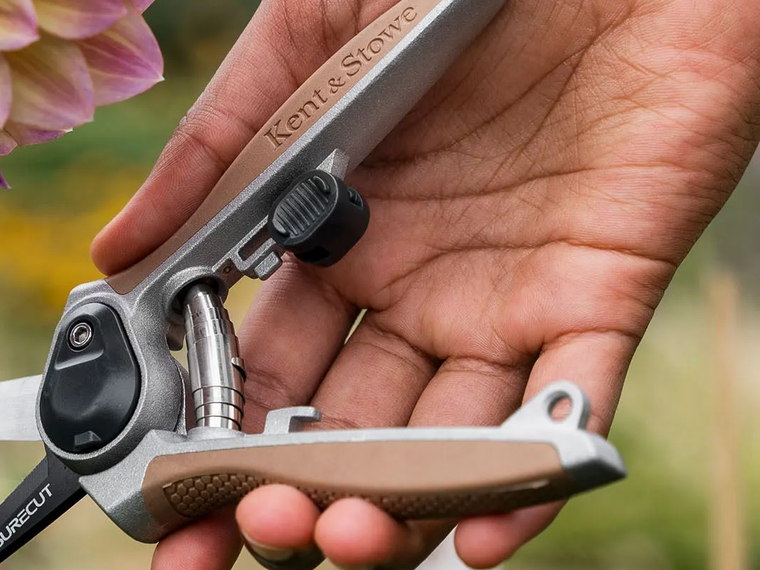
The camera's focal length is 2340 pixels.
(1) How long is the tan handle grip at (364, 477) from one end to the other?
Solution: Physically, the tan handle grip at (364, 477) is about 8.3 cm in length.
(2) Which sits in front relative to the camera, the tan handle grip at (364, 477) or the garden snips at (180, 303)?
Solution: Between the garden snips at (180, 303) and the tan handle grip at (364, 477), the nearer to the camera turns out to be the tan handle grip.
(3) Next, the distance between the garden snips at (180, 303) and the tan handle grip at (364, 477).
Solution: Taking depth into account, the garden snips at (180, 303) and the tan handle grip at (364, 477) are 8.6 cm apart.
